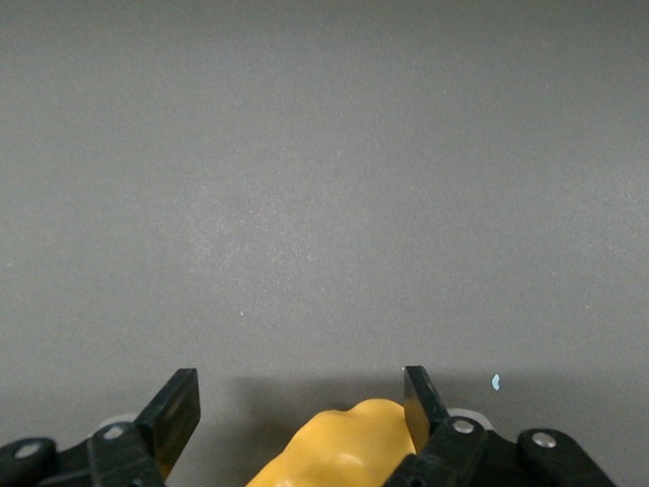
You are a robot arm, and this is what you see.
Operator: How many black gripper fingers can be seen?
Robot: Two
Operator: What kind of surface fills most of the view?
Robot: A plain grey surface
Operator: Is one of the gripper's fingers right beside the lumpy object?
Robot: Yes, the right finger is right beside it.
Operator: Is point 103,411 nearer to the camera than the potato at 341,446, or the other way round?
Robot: potato at 341,446
